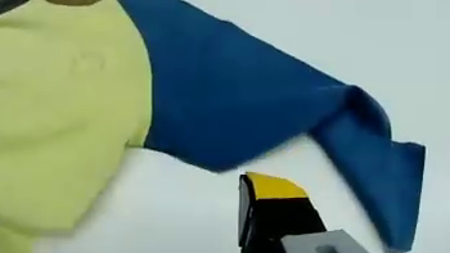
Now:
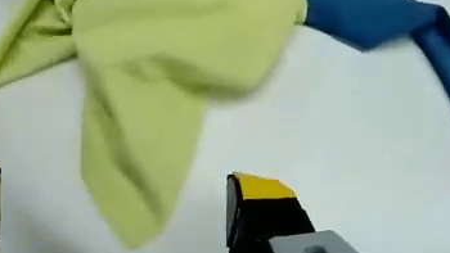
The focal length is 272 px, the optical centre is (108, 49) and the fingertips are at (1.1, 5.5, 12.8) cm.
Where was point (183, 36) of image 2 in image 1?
[16, 171]
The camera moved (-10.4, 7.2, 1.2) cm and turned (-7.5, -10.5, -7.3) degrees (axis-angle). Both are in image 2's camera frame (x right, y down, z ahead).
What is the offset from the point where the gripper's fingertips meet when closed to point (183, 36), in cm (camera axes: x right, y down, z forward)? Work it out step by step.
Same point in image 1: (16, 171)
Lens distortion: too large to triangulate
Estimated depth: about 20.3 cm
Right of the camera = (x - centre x) * depth / focal length = (183 - 108) * 20.3 / 272 = 5.6 cm
Down from the camera = (y - centre y) * depth / focal length = (36 - 49) * 20.3 / 272 = -1.0 cm
From the fingertips = (right, down, depth) - fingertips = (5.6, -1.0, 20.3) - (1.1, 5.5, 12.8) = (4.5, -6.5, 7.5) cm
Between the fingers? no
